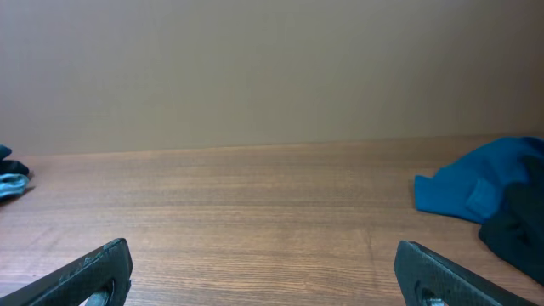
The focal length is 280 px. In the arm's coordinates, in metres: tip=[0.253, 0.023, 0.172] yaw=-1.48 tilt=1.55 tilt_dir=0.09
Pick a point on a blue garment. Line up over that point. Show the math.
Blue garment: at (472, 187)
Going straight down, the gripper lands: below the image
Error right in the image ≈ 0.281 m
Error up in the image ≈ 0.271 m
Image right, in the arm's axes = (cos(yaw), sin(yaw)) = (cos(-1.48), sin(-1.48)) = (0.091, -0.996)
Image up, in the arm's axes = (-sin(yaw), cos(yaw)) = (0.996, 0.091)
Move = error right × image right + error up × image up = 0.281 × (0.091, -0.996) + 0.271 × (0.996, 0.091) = (0.295, -0.255) m
Goal = tip + move = (0.253, 0.023) + (0.295, -0.255) = (0.548, -0.232) m
Distance to move = √(0.295² + (-0.255)²) = 0.390 m
Lined up before the move (within 0.02 m)? 0.390 ≥ 0.02, so no
